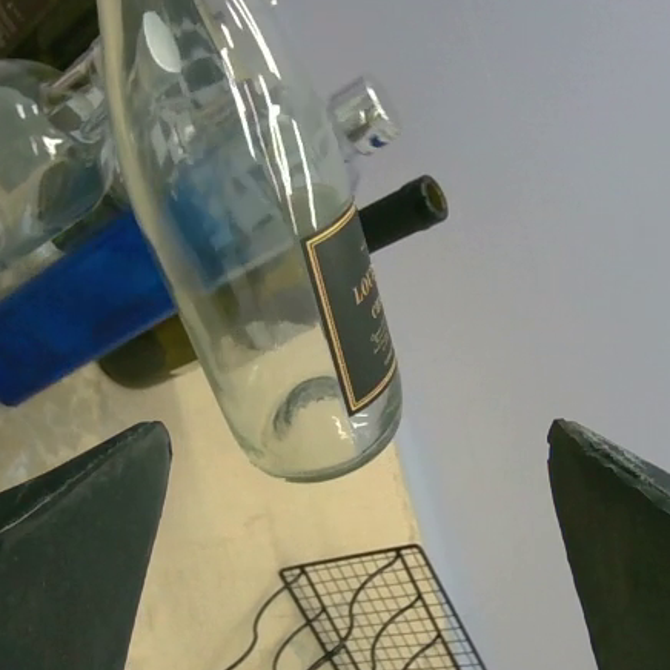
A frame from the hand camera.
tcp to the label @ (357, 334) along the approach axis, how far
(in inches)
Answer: 4.3 inches.
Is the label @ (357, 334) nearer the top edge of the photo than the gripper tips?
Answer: Yep.
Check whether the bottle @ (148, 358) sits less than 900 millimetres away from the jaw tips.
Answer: Yep.
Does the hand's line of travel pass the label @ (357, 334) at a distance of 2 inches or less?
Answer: Nope.
